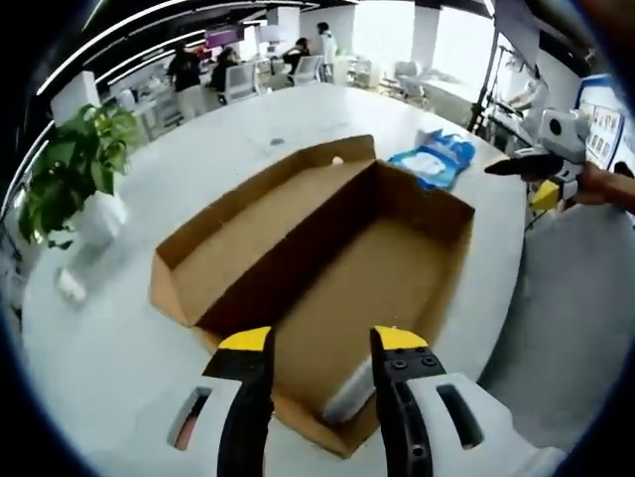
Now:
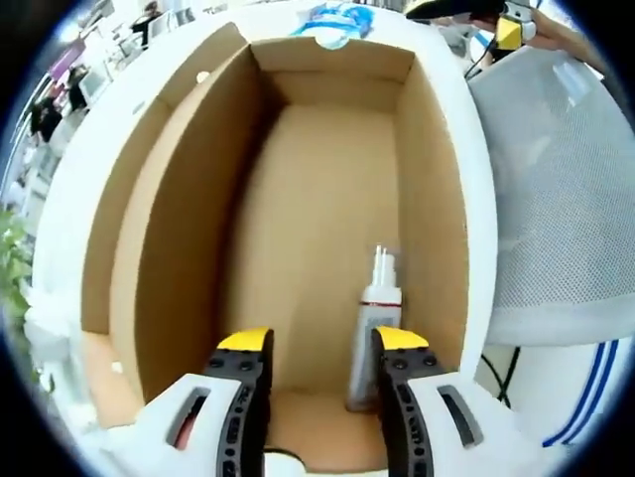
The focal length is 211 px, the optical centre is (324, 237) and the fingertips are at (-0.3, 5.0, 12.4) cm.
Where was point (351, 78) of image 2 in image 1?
[430, 213]
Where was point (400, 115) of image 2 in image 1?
[449, 255]
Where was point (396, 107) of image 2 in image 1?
[451, 246]
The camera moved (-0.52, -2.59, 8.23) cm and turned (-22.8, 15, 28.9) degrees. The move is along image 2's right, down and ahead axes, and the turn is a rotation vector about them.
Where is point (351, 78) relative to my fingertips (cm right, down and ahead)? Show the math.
In image 1: (430, 213)
Lens distortion: too large to triangulate
Depth by eye ≈ 16.1 cm
Right of the camera ≈ 2.6 cm
Down from the camera ≈ -15.5 cm
Offset = (right, down, depth) − fingertips = (2.6, -15.5, 16.1) − (-0.3, 5.0, 12.4) = (2.9, -20.5, 3.7) cm
Is that point where the fingertips would close? no
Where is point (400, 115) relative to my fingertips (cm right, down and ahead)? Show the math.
In image 1: (449, 255)
Lens distortion: too large to triangulate
Depth by eye ≈ 17.7 cm
Right of the camera ≈ 7.6 cm
Down from the camera ≈ -12.2 cm
Offset = (right, down, depth) − fingertips = (7.6, -12.2, 17.7) − (-0.3, 5.0, 12.4) = (7.9, -17.2, 5.3) cm
Is that point where the fingertips would close? no
